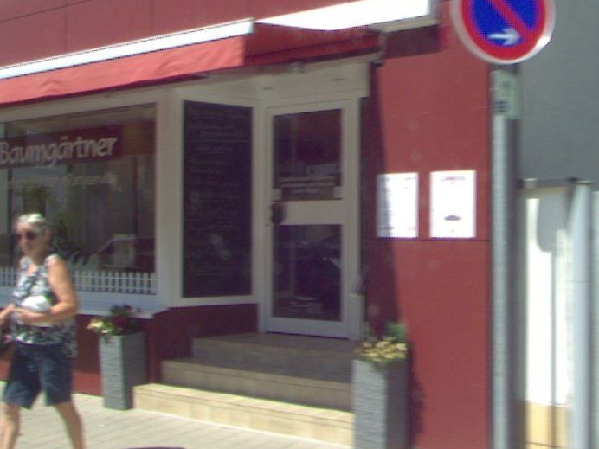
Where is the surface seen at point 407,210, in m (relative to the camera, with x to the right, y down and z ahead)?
(0.74, -0.09, 5.77)

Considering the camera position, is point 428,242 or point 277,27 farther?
point 277,27

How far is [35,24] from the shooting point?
8416 millimetres

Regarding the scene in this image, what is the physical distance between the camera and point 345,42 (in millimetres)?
6137

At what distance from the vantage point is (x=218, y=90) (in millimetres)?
7678

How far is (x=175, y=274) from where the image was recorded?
753cm

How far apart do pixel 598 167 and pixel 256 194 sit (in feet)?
10.1

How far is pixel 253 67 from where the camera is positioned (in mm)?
6821

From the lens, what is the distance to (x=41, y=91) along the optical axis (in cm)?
603

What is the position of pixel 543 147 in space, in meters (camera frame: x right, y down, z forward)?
(1.73, -0.52, 5.93)

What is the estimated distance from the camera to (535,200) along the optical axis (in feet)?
17.6

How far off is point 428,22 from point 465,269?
1.61 m

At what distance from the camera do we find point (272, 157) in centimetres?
790

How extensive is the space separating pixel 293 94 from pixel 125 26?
5.17ft

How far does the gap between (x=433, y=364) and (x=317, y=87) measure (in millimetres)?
2784

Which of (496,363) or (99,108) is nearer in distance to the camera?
(496,363)

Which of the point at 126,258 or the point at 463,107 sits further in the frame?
the point at 126,258

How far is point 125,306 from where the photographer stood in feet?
24.3

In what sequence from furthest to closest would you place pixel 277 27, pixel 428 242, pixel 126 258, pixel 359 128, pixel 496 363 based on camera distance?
1. pixel 126 258
2. pixel 359 128
3. pixel 277 27
4. pixel 428 242
5. pixel 496 363

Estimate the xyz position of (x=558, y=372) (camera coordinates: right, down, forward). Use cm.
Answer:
(164, 90, 527)

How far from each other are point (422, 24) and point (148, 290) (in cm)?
349

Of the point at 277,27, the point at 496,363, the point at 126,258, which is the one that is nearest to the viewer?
the point at 496,363

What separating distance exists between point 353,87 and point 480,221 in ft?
7.57
